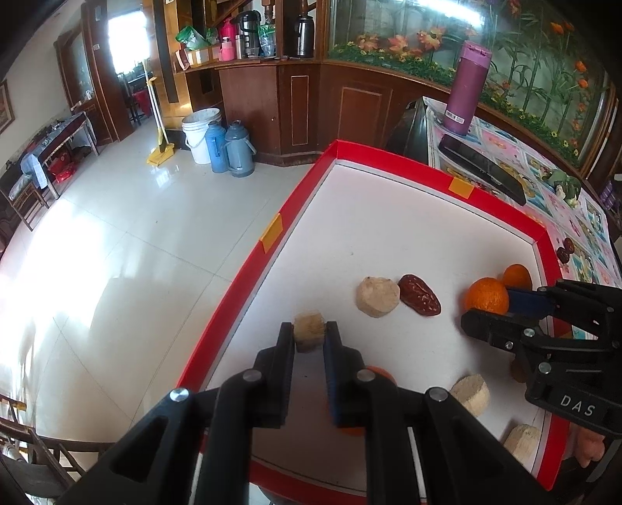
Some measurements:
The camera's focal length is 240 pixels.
What's the distance from my viewpoint to the spot at pixel <252, 196>?
Options: 218.6 cm | 134.2 cm
Answer:
134.2 cm
What's the distance from my viewpoint to the spot at pixel <270, 128>?
Options: 128.4 cm | 82.3 cm | 200.1 cm | 312.0 cm
Answer:
128.4 cm
What's the distance from my viewpoint to the spot at pixel <349, 354>?
Options: 13.1 cm | 9.2 cm
Answer:
9.2 cm
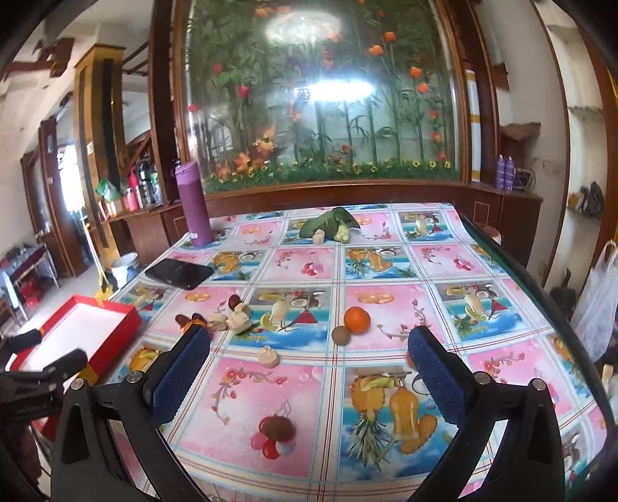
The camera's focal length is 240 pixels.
What's the distance from my viewpoint to the spot at pixel <388, 124>?
Options: 118.6 cm | 57.5 cm
Answer:
118.6 cm
What's the distance from my viewpoint to the spot at pixel <416, 425>?
Options: 3.7 cm | 7.5 cm | 15.4 cm | 1.8 cm
Answer:
15.4 cm
What's the distance from my viewpoint to the spot at pixel <185, 262>?
Options: 23.0 cm | 47.3 cm
Answer:
47.3 cm
